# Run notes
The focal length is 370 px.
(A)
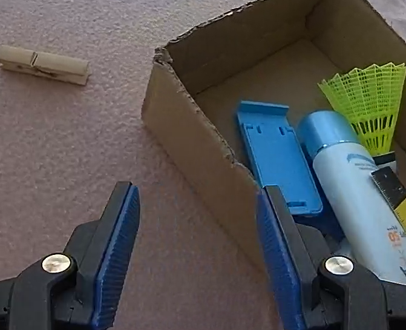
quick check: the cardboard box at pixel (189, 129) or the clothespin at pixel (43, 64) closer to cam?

the cardboard box

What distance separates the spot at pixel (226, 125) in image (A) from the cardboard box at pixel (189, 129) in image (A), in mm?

63mm

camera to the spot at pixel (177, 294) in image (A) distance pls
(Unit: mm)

191mm

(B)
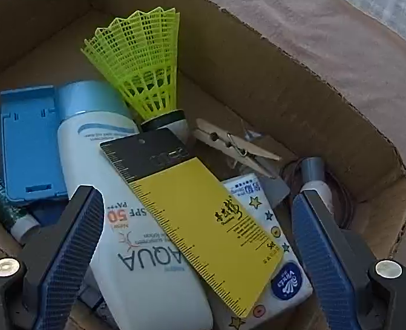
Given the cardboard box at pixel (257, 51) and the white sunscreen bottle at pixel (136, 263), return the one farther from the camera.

the cardboard box

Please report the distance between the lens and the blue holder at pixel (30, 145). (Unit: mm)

191mm

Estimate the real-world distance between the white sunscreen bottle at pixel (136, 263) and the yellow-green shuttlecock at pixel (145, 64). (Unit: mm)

113mm

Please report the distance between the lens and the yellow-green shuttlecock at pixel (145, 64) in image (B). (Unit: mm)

200mm

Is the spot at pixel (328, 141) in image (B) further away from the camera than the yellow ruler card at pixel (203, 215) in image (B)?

yes

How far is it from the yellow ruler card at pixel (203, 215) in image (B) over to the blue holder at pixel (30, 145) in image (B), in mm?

102mm

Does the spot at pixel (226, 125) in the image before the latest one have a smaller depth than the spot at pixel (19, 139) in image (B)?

no

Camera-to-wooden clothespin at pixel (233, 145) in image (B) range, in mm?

227mm

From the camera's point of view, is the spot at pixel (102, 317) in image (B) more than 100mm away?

yes

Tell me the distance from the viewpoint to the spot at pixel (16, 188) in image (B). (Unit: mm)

173mm

